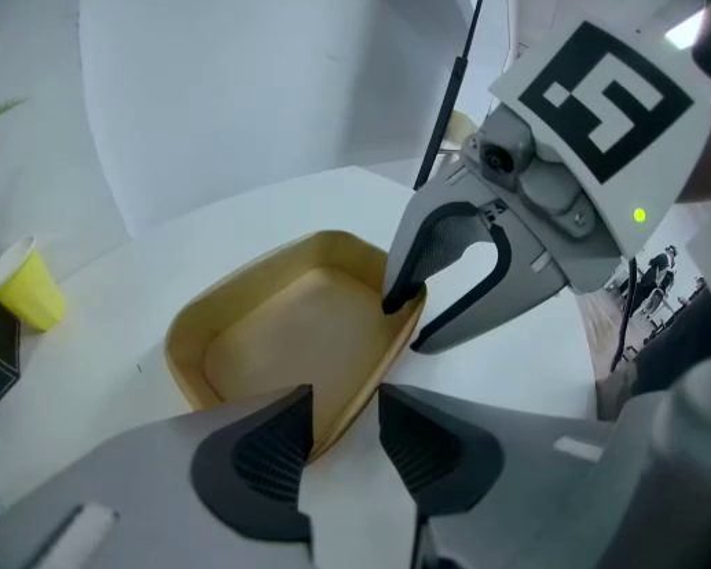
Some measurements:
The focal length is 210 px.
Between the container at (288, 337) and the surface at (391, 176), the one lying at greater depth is the surface at (391, 176).
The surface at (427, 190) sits 0.13 m from the camera.
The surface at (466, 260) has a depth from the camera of 0.31 m.
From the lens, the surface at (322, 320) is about 0.16 m away.
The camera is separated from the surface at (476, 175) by 0.10 m.
